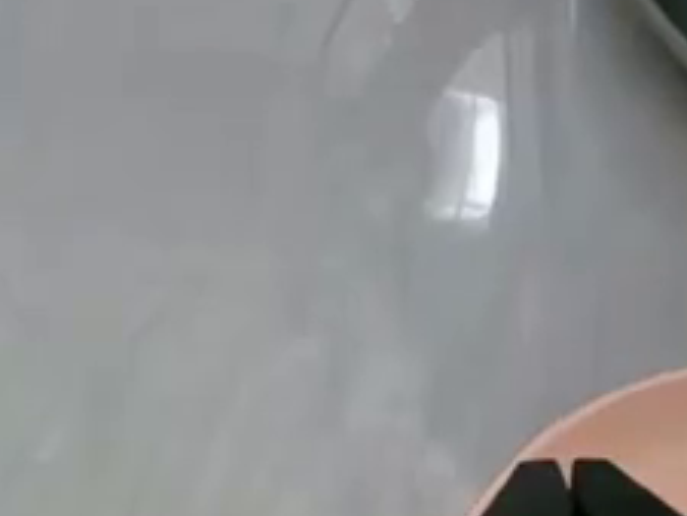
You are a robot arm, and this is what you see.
- is the spot at pixel x=480, y=93 closer than 40 centimeters to the camera
- yes
- What's the range from the camera to the spot at pixel x=407, y=306?
- 23.8 centimeters
- Camera-wise, the spot at pixel x=545, y=486 or the spot at pixel x=288, y=120, which is closer?
- the spot at pixel x=545, y=486
- Could you estimate how far the spot at pixel x=285, y=206 is from the camera?
- 25.7 centimeters
- Find the distance between the spot at pixel x=221, y=135 and the camera.
- 27.2 centimeters
- How far does the spot at pixel x=386, y=68 lie from the point of view of this shot?
- 30.0 centimeters
- How much is the distance from the spot at pixel x=221, y=135 to the spot at pixel x=288, y=120?
- 1.9 centimeters
